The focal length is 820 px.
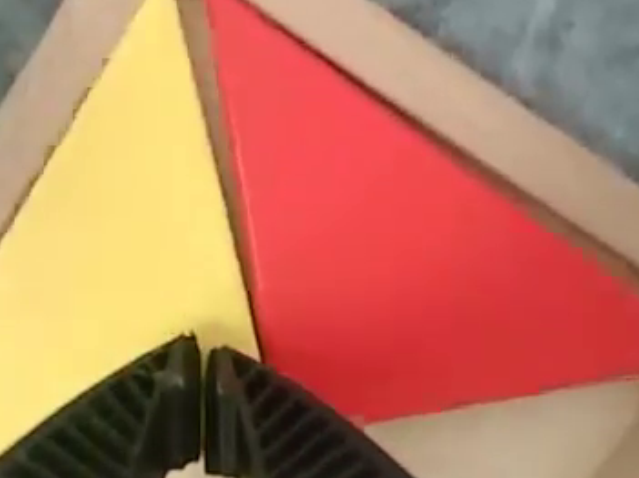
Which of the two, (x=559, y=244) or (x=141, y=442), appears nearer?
(x=141, y=442)

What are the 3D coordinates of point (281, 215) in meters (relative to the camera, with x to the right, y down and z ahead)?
(-0.006, -0.004, 0.129)

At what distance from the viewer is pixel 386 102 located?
12.9 cm

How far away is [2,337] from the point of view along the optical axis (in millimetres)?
130

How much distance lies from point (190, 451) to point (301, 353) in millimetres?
25

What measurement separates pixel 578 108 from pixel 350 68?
3.9 cm

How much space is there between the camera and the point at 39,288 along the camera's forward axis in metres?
0.13

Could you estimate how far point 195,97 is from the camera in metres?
0.13

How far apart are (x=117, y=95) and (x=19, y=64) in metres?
0.02

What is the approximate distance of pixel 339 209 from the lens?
5.10 inches

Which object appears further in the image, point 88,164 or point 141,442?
point 88,164

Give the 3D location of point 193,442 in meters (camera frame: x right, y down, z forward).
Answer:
(-0.018, 0.030, 0.119)

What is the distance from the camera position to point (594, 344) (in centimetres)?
13.6

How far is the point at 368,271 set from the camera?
0.431 feet

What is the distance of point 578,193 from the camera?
0.13 m

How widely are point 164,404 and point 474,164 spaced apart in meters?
0.06

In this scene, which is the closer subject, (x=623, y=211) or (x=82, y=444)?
(x=82, y=444)

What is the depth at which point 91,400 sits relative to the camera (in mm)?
107

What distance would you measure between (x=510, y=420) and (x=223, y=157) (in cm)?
6.5

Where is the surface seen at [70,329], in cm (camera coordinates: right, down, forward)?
(-4.0, 1.5, 13.1)

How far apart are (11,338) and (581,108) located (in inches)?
3.91
